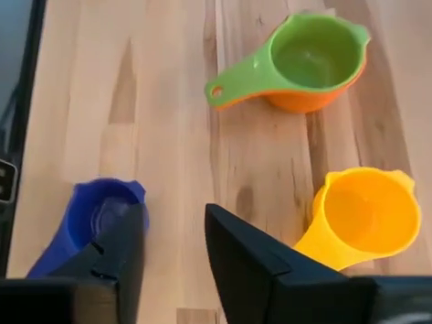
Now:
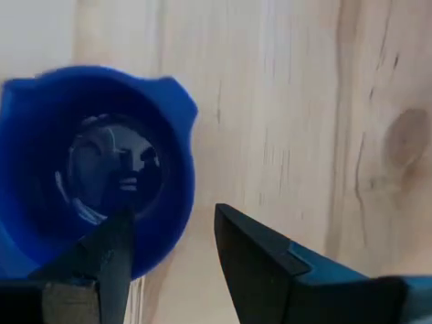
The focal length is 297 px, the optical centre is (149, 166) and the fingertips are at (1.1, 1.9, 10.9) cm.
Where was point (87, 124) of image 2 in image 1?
[105, 200]
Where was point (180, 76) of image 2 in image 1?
[143, 180]
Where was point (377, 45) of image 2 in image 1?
[227, 163]
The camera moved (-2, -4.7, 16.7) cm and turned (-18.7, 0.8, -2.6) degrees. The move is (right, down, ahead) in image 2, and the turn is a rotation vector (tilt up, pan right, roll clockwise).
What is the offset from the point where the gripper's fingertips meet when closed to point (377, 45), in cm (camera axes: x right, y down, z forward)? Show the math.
Match in image 1: (227, 163)
Lens distortion: small
Corrected for the turn = (227, 163) rotated by (18.7, -0.8, 2.6) degrees = (229, 66)
Shift in x = 229 − 377 = -148 px
Pixels from centre = 229 − 149 = 80 px
Depth = (focal length × move right − pixels from centre × move ahead) ÷ shift = (297 × (-2) − 80 × 16.7) ÷ (-148) = (-594 − 1336) ÷ (-148) = -1930 ÷ (-148) = 13.0 cm
Right of the camera ≈ 10.1 cm
Down from the camera ≈ -5.4 cm
From the fingertips = (right, down, depth) − fingertips = (10.1, -5.4, 13.0) − (1.1, 1.9, 10.9) = (9.0, -7.3, 2.1) cm
Would the fingertips close on that exact spot? no
